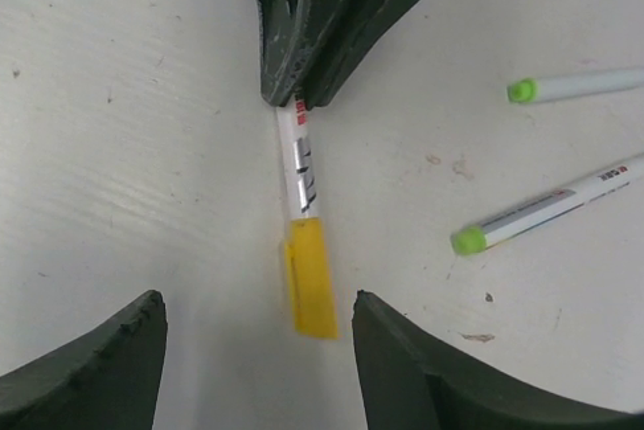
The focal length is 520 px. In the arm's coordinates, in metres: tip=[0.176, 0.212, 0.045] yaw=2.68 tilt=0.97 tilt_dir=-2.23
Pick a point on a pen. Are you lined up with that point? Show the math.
Pen: at (306, 253)
Going straight down, the gripper lands at: (237, 299)
Offset right in the image ≈ 0.021 m
Offset up in the image ≈ 0.016 m
Image right, in the arm's axes = (cos(yaw), sin(yaw)) = (cos(2.68), sin(2.68)) = (-0.895, 0.445)
Image up, in the arm's axes = (-sin(yaw), cos(yaw)) = (-0.445, -0.895)
Move = offset right * image right + offset up * image up = 0.021 * (-0.895, 0.445) + 0.016 * (-0.445, -0.895) = (-0.026, -0.005) m
New position = tip + move = (0.176, 0.212) + (-0.026, -0.005) = (0.150, 0.207) m
Distance to move = sqrt((-0.026)^2 + (-0.005)^2) = 0.026 m
Lined up (within 0.02 m)? 0.026 >= 0.02, so no
